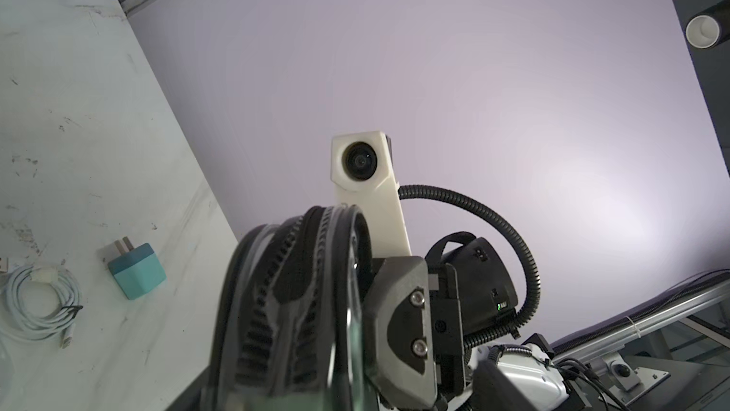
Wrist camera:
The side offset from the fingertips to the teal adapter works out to 9.3 in to the left.
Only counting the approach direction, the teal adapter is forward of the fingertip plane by 8.5 in.
